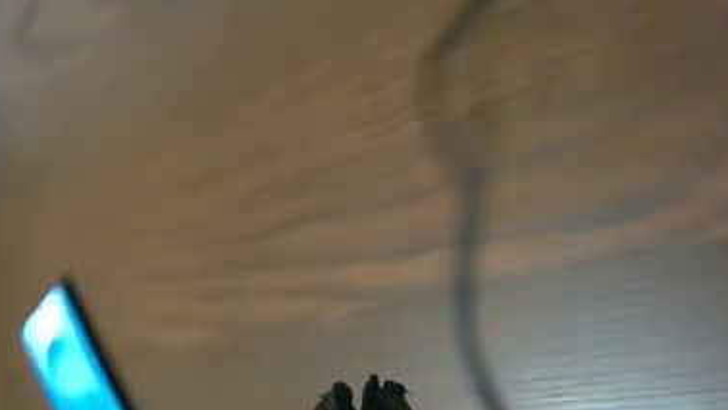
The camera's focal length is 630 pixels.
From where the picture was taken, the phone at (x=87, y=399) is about 17 inches away.
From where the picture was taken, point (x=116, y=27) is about 16 inches away.
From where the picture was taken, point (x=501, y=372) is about 11 inches away.
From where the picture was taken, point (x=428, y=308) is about 12 inches away.
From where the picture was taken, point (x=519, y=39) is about 11 inches away.
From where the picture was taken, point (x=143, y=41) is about 15 inches away.
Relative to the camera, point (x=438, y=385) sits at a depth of 12 inches.
